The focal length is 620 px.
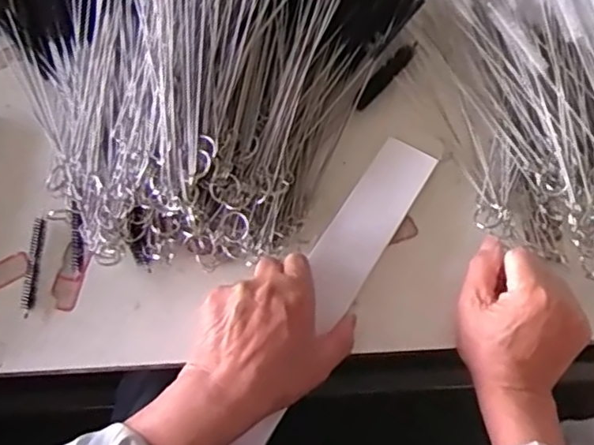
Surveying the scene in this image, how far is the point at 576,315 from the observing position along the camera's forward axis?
1.548 ft

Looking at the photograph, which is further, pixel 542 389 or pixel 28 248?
pixel 28 248

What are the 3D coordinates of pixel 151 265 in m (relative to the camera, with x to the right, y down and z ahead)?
(-0.121, 0.036, 0.520)

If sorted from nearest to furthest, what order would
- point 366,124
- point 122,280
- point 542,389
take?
point 542,389 → point 122,280 → point 366,124

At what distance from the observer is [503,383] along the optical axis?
0.458 m

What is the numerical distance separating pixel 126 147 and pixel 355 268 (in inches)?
8.41

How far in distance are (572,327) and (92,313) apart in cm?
38.2

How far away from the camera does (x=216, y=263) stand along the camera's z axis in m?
0.532

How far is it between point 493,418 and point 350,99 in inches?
11.88

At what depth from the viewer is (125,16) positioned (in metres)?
0.545

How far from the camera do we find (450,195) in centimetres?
57.1

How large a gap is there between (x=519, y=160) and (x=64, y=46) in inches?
16.94

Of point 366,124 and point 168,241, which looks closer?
point 168,241

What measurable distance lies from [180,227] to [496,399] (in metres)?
0.281

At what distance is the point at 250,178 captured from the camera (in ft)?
1.690

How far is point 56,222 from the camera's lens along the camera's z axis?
0.543m

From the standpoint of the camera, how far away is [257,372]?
42.6cm

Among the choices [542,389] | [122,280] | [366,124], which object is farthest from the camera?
[366,124]

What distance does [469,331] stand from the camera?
480mm

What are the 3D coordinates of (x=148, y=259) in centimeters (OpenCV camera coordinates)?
(-12.3, 3.1, 51.5)

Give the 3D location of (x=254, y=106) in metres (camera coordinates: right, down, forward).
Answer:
(-0.036, -0.099, 0.529)

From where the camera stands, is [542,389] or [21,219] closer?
[542,389]

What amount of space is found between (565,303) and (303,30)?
314 millimetres
